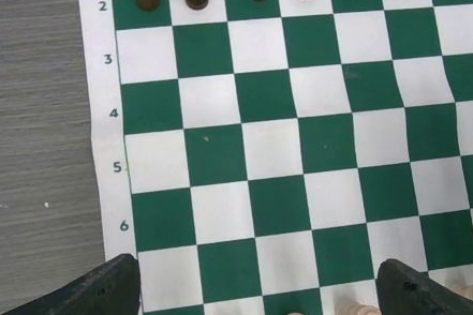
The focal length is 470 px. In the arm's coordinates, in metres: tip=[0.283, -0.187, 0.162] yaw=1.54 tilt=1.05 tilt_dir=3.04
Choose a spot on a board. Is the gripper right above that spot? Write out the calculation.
Board: pixel (316, 126)
Spot straight below the gripper: (231, 281)
Gap right in the picture ≈ 0.056 m
Gap up in the picture ≈ 0.101 m
Picture right, in the arm's axes = (cos(yaw), sin(yaw)) = (cos(1.54), sin(1.54)) = (0.031, 1.000)
Picture up, in the arm's axes = (-sin(yaw), cos(yaw)) = (-1.000, 0.031)
Move = gap right × picture right + gap up × picture up = 0.056 × (0.031, 1.000) + 0.101 × (-1.000, 0.031) = (-0.099, 0.059) m
New position = tip + move = (0.283, -0.187) + (-0.099, 0.059) = (0.184, -0.128) m
Length of the move = √((-0.099)² + 0.059²) = 0.115 m
Lined up (within 0.02 m)? 0.115 ≥ 0.02, so no
